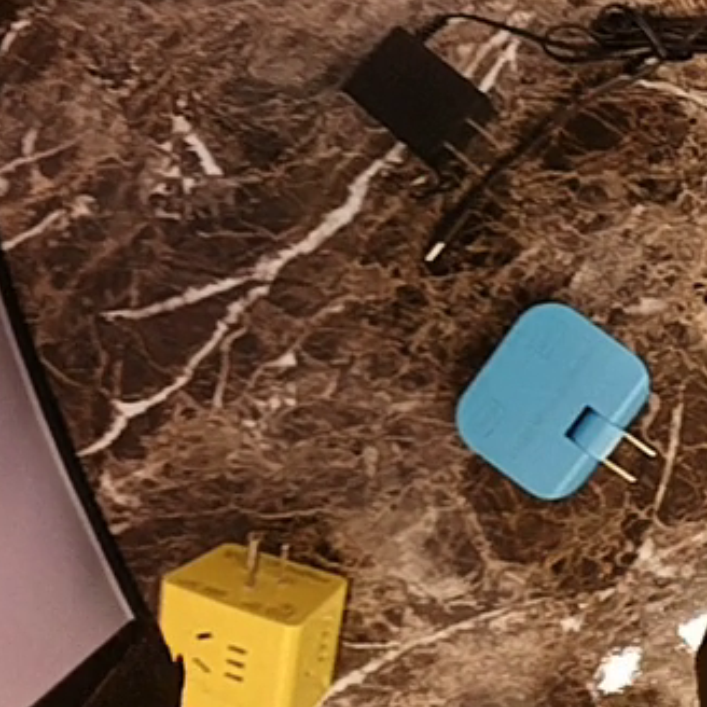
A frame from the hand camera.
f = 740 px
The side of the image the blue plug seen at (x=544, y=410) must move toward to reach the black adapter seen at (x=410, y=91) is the left.
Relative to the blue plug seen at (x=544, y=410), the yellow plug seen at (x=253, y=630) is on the left in the image.
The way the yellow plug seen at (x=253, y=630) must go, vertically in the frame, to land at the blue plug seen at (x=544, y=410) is up.
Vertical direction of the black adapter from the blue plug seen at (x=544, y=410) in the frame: up
